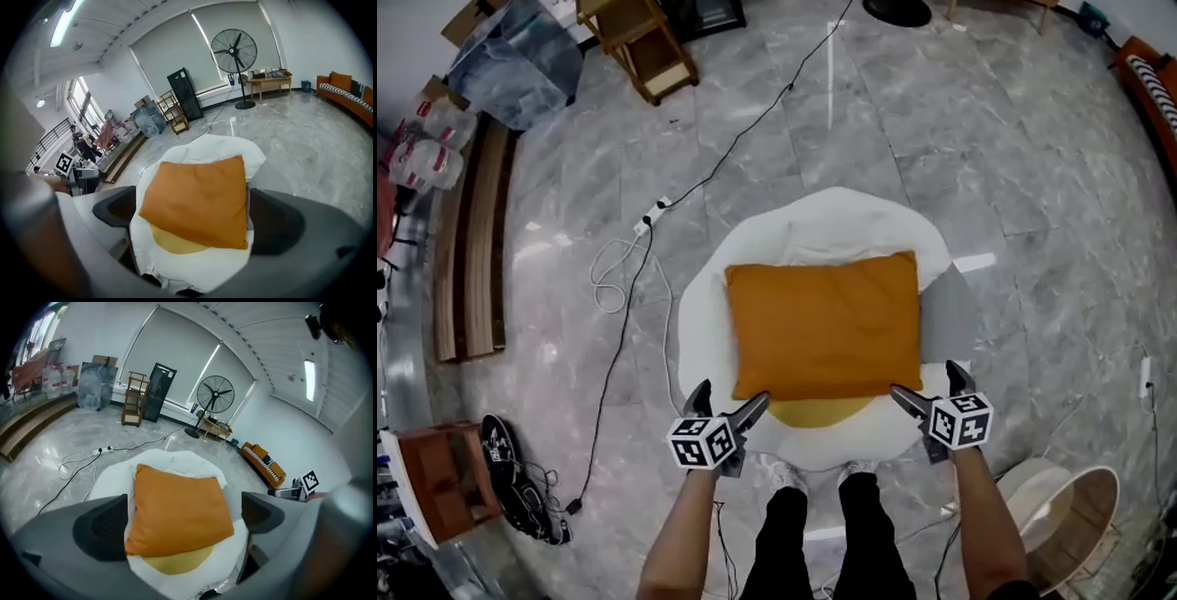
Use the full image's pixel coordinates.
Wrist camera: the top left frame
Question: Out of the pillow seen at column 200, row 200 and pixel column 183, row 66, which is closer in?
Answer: the pillow seen at column 200, row 200

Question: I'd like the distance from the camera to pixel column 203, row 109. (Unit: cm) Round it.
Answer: 213 centimetres

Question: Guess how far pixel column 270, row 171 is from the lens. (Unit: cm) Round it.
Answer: 29 centimetres

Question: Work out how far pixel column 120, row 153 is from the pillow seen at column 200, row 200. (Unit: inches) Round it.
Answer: 90 inches

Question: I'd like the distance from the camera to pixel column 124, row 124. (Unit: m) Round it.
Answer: 2.25 metres

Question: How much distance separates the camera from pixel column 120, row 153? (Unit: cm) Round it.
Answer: 180 centimetres

